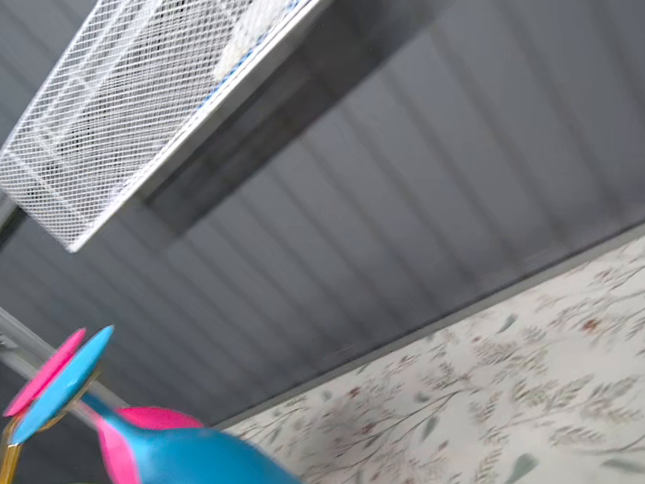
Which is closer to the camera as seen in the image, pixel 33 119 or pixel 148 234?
pixel 33 119

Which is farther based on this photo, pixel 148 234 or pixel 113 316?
pixel 113 316

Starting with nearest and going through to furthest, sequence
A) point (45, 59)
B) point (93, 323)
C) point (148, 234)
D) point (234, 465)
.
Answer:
point (234, 465), point (45, 59), point (148, 234), point (93, 323)

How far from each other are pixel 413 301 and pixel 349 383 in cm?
13.4

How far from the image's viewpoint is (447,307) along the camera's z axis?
64.1 cm

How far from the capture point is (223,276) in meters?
0.70

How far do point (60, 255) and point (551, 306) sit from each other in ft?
2.22

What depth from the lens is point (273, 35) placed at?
0.38 meters

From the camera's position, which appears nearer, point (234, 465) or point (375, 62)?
point (234, 465)

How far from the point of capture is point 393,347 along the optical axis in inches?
26.37

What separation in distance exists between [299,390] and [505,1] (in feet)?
1.78

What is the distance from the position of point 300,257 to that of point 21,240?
1.411 ft

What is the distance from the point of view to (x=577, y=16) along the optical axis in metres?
0.44

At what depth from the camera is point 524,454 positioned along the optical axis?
39.6 cm

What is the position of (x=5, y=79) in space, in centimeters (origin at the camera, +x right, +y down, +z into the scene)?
(-36.7, -17.1, 61.1)

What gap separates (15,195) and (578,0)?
560 millimetres

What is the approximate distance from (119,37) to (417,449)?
44.1 centimetres

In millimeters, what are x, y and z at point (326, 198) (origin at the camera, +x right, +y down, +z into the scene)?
(5, -44, 596)

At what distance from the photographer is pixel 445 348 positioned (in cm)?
56.7

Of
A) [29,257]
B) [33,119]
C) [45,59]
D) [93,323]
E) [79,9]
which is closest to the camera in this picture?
[33,119]

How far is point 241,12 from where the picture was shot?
0.39 meters

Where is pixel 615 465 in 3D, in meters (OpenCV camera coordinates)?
(0.212, 0.152, 0.340)

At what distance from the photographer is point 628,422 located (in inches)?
14.05
